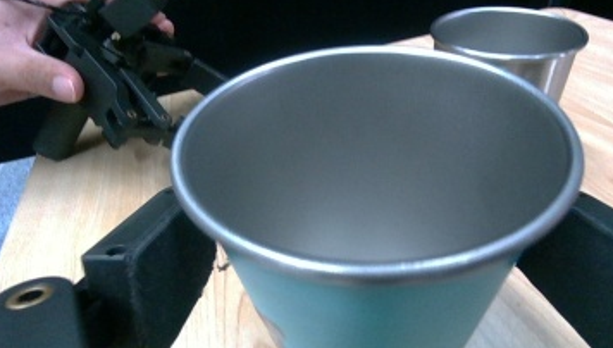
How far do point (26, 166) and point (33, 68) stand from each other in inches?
61.55

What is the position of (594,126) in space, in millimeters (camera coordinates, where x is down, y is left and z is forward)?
(-35, -210, 260)

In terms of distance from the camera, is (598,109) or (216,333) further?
(598,109)

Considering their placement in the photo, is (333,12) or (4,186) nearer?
(333,12)

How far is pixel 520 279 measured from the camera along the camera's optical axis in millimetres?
171

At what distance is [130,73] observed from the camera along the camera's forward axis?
244 mm

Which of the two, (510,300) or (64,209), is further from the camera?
(64,209)

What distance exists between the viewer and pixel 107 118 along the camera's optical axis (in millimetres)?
226

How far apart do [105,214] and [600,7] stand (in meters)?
1.476

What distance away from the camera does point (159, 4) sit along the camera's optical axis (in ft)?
0.748

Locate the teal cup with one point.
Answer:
(377, 235)

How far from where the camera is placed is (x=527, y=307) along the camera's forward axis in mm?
159

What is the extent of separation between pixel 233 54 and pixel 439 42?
0.908 meters

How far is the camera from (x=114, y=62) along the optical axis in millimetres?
236

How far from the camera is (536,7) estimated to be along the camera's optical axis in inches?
47.66

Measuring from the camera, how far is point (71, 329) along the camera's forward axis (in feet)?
0.173

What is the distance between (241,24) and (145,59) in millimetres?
782

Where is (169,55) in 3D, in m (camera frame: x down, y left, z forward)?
(-0.089, 0.103, 0.290)
